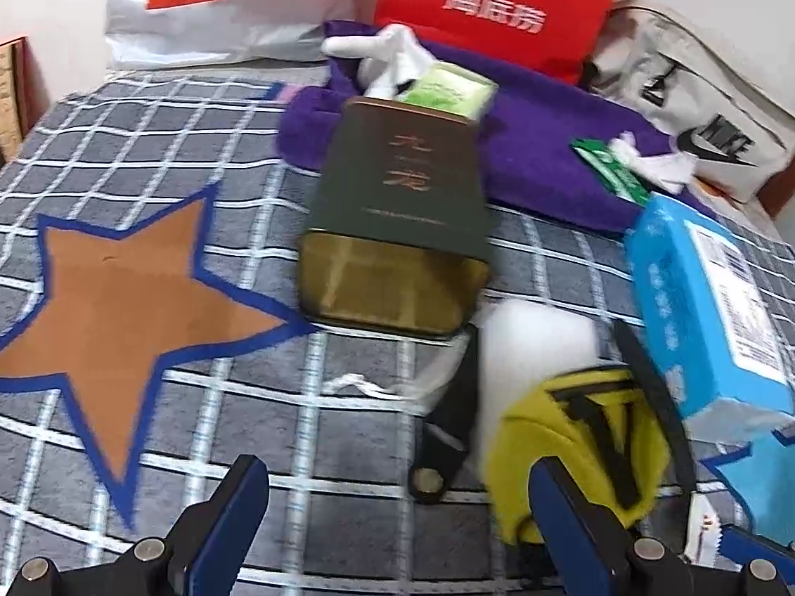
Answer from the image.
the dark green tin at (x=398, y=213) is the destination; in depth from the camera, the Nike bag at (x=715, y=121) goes closer
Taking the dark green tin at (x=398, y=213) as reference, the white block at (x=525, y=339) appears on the right side in the photo.
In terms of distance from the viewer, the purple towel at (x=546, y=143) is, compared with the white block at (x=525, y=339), farther.
